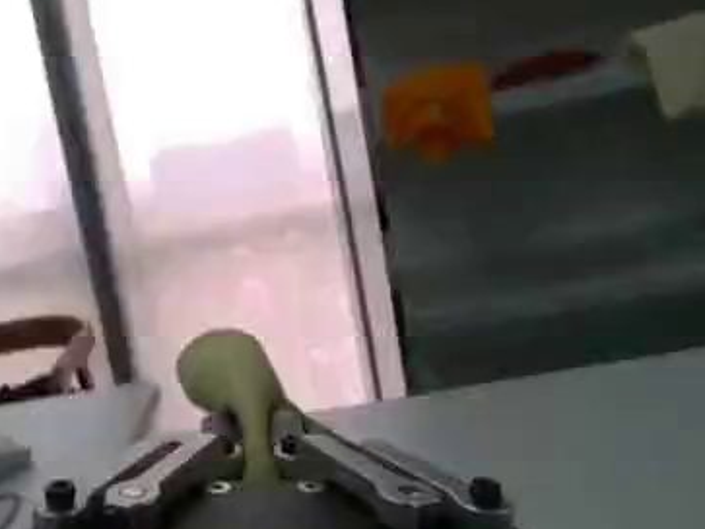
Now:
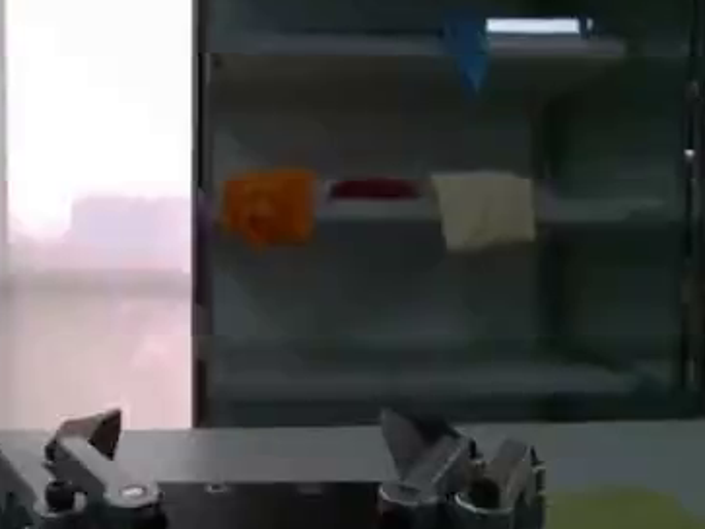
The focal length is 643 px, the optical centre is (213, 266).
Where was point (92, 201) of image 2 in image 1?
[213, 149]
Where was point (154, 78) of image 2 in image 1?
[255, 0]
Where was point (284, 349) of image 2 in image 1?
[464, 269]
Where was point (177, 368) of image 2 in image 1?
[337, 309]
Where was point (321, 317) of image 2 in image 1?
[496, 227]
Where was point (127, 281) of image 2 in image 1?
[266, 227]
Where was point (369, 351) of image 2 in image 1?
[565, 254]
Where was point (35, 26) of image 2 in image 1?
out of view
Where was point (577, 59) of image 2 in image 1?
out of view
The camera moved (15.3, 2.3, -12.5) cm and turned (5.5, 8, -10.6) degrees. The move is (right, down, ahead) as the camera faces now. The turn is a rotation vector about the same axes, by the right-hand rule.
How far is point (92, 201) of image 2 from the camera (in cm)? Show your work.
Same point in image 1: (213, 149)
Lens distortion: small
Corrected for the turn = (213, 149) rotated by (-5.5, -8, 10.6) degrees = (140, 205)
Disparity in x = 140 − 92 = 48 px
Pixels from centre = 140 − 213 = -73 px
Depth = (focal length × move right − pixels from centre × move ahead) ÷ disparity = (643 × 15.3 − (-73) × (-12.5)) ÷ 48 = (9837.9 − 912.5) ÷ 48 = 8925.4 ÷ 48 = 185.9 cm
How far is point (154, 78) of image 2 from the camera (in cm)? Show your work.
Same point in image 1: (255, 0)
Lens distortion: small
Corrected for the turn = (255, 0) rotated by (-5.5, -8, 10.6) degrees = (207, 74)
Disparity in x = 207 − 154 = 53 px
Pixels from centre = 207 − 213 = -6 px
Depth = (focal length × move right − pixels from centre × move ahead) ÷ disparity = (643 × 15.3 − (-6) × (-12.5)) ÷ 53 = (9837.9 − 75) ÷ 53 = 9762.9 ÷ 53 = 184.2 cm
